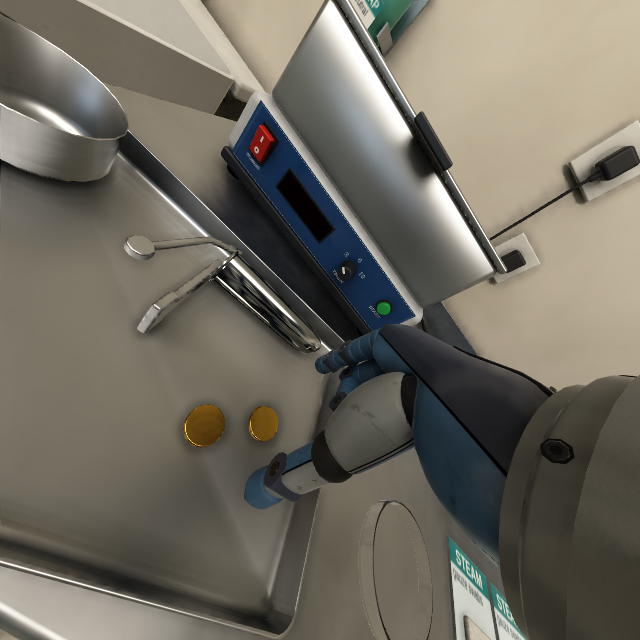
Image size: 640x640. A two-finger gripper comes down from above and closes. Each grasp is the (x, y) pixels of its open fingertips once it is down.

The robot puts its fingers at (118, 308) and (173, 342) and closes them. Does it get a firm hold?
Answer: Yes

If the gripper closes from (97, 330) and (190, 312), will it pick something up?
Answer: No

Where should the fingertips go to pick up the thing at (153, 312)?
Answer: [[113, 343], [182, 306]]

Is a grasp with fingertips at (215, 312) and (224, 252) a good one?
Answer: Yes

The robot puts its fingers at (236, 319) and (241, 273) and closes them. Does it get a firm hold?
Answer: Yes

